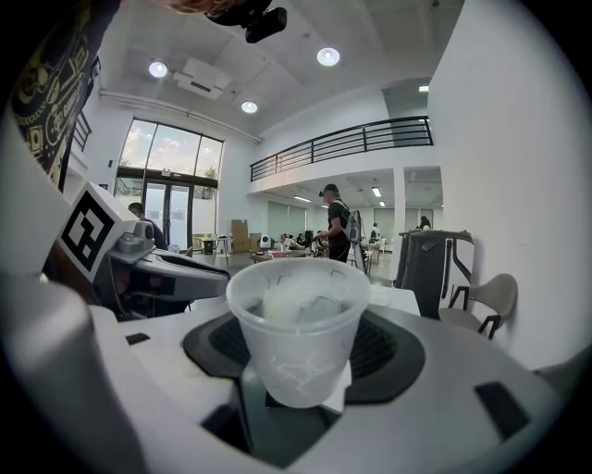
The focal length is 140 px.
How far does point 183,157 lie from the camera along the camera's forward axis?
3.706m

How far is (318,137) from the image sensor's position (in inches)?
142.70

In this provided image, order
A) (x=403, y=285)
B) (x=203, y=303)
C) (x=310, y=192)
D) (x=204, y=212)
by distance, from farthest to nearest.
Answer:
(x=310, y=192), (x=204, y=212), (x=203, y=303), (x=403, y=285)

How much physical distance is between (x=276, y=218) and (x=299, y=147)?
3.739 metres

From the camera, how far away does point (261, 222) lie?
249.71 inches

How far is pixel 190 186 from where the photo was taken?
13.347 feet

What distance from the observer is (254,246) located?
5992 mm

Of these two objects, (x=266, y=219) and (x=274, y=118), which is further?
(x=266, y=219)

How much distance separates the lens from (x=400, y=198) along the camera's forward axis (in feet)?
7.958

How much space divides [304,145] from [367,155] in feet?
6.889

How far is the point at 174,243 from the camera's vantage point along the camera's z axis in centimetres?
384.5

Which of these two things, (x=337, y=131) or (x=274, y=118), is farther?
(x=274, y=118)

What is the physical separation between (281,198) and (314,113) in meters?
4.053

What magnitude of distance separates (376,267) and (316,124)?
15.583 feet

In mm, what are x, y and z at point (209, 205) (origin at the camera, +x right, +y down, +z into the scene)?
(-3501, -1067, 4759)

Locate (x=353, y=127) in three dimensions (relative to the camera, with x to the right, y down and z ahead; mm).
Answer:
(1378, -2762, 2977)

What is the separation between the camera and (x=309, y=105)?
361.3cm

